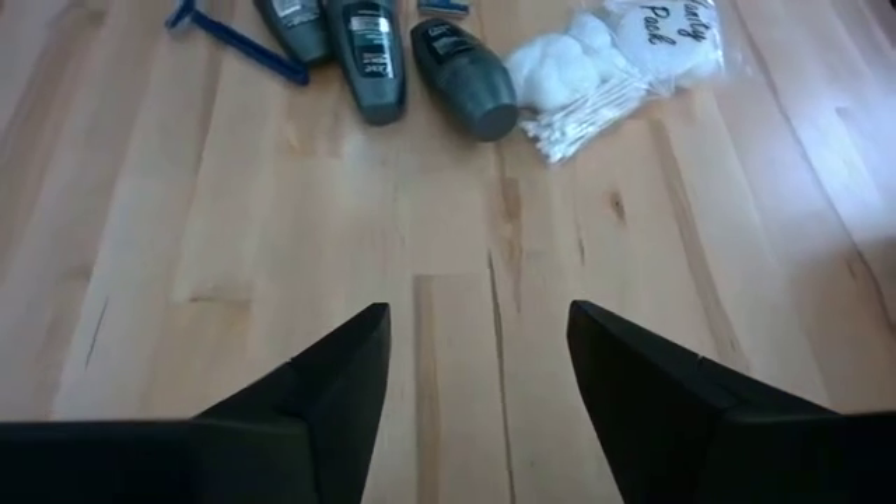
[request] In image terms, is the tubes at <370, 51> left of the end effector?
[reply] Yes
[request] How do I reposition the tool tip sideways and up or down so it's aimed at the cotton-swab packet at <588, 70>?
[reply] Right: 8.3 cm; up: 6.2 cm
[request] how much further does the gripper need to advance to be level with the cotton-swab packet at <588, 70>
[reply] 22.5 cm
[request] Distance from the jaw tips to the tubes at <370, 51> along the approach axis?
[reply] 21.8 cm
